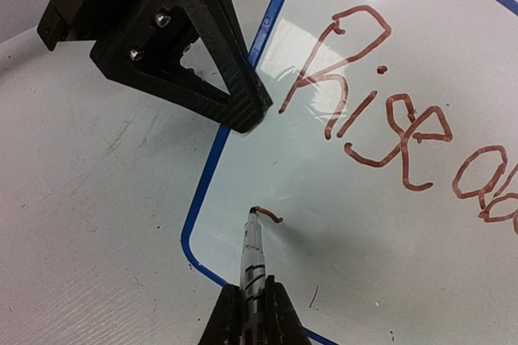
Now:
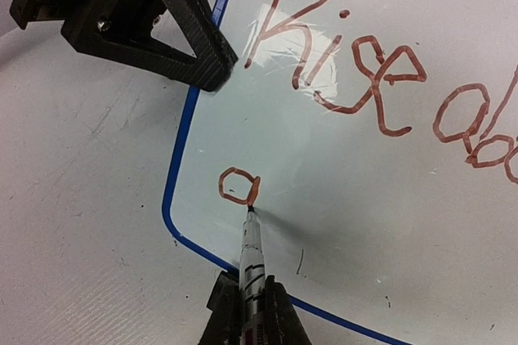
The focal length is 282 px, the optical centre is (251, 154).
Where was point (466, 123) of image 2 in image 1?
[483, 182]
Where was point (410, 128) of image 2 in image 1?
[431, 184]
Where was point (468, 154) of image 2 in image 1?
[481, 210]
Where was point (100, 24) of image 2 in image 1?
[133, 54]
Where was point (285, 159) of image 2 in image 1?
[311, 204]
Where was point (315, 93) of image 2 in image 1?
[346, 145]
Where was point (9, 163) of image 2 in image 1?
[22, 170]
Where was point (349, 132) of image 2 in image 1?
[374, 184]
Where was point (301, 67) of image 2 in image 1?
[335, 118]
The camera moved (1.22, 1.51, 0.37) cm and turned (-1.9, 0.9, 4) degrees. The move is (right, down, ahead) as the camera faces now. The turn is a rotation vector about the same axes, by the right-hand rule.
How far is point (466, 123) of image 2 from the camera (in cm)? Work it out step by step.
Same point in image 1: (483, 182)
Lens distortion: too large to triangulate
Estimated depth ≈ 9.6 cm
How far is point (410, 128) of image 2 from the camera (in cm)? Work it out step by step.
Same point in image 1: (431, 184)
Lens distortion: too large to triangulate
Estimated depth ≈ 10.6 cm
